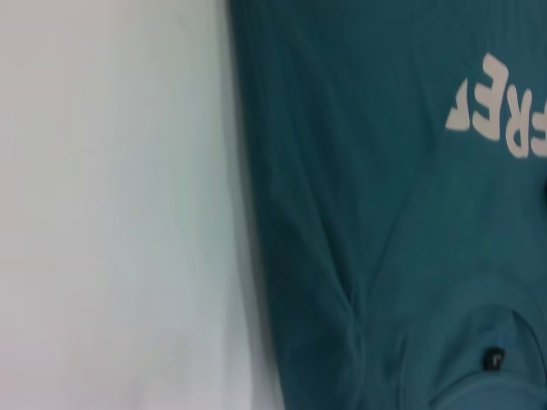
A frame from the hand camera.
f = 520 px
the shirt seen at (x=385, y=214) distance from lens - 0.286 meters
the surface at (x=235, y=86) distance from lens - 0.236 meters
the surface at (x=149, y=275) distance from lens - 0.204 meters
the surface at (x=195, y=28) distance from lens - 0.225 meters
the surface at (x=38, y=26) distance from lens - 0.184 meters
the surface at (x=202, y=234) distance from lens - 0.220 meters
